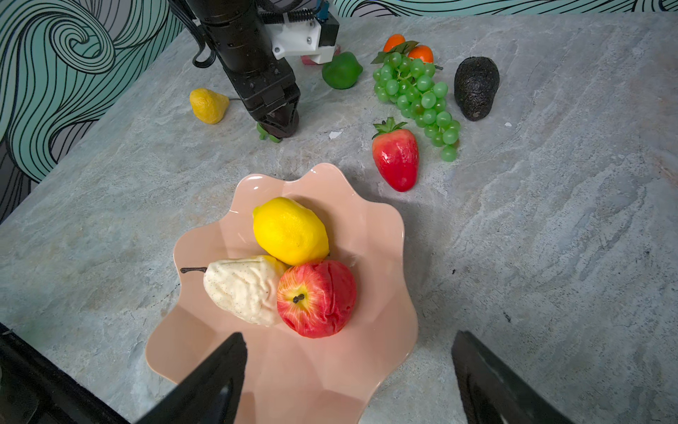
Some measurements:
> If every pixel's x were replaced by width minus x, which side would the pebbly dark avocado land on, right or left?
Left
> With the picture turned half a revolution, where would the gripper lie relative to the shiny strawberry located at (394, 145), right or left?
Right
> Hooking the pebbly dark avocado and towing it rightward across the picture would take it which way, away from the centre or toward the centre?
Away from the centre
